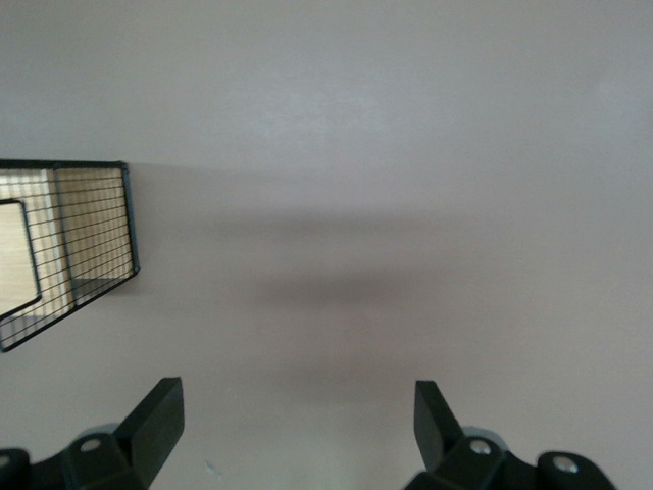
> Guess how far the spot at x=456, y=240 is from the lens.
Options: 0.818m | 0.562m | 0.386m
0.562m
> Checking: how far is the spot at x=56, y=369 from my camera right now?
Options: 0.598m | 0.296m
0.598m
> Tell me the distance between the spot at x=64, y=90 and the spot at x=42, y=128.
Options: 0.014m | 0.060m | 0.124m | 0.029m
0.060m
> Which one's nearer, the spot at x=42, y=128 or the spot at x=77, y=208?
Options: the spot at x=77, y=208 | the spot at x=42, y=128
the spot at x=77, y=208
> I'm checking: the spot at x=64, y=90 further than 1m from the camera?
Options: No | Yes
No
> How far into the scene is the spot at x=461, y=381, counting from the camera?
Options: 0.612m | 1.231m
0.612m
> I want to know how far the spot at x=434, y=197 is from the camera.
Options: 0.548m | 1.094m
0.548m
